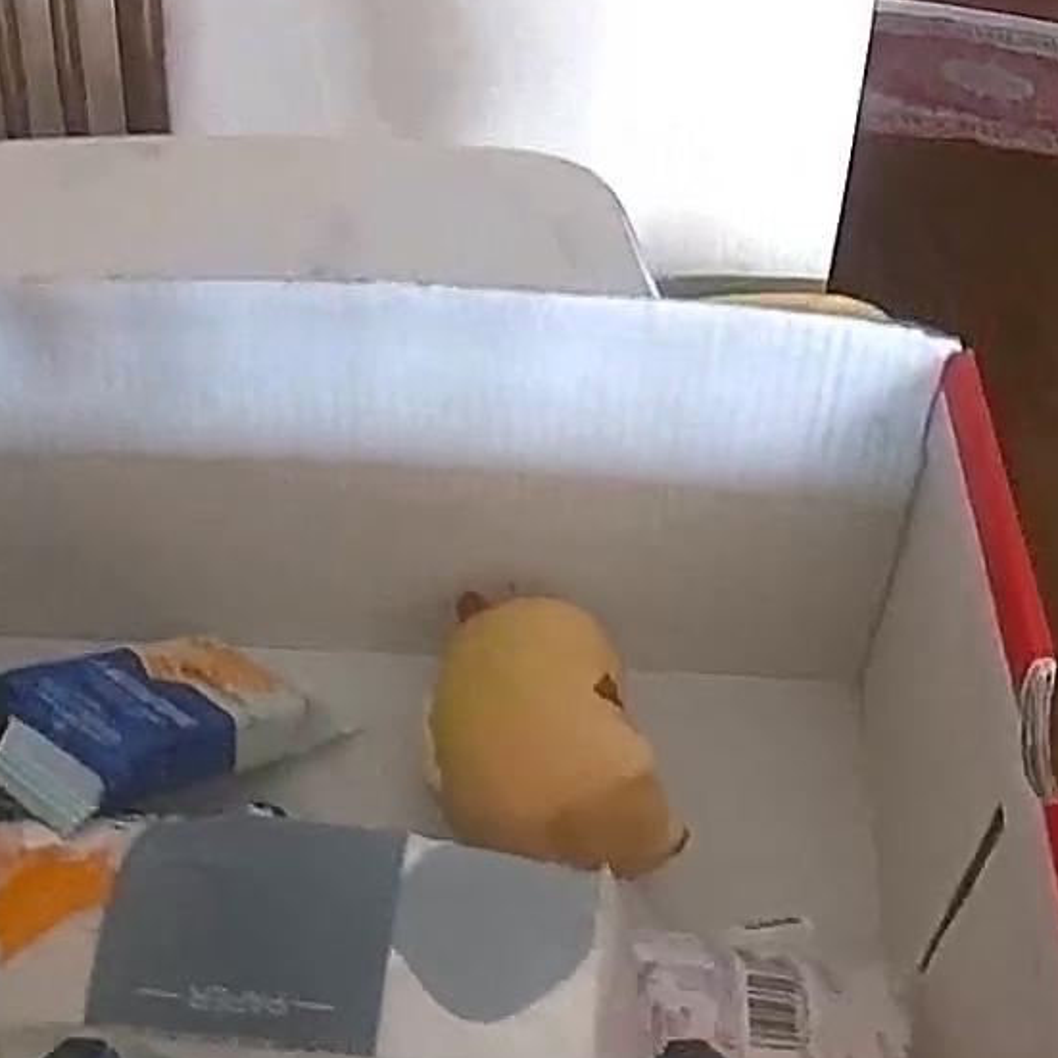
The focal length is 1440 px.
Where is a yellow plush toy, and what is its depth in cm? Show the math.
Pixel: (544, 770)
Edge pixels: (435, 781), (625, 708)
Span in pixels = sqrt((625 - 435)^2 + (781 - 708)^2) = 204 px
Physical span ≈ 4.3 cm
Depth = focal length * physical span / span in pixels = 1440 * 4.3 / 204 = 30.4 cm
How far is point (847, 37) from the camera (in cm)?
109.8
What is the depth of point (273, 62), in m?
1.155
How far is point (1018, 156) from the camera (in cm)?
210.7
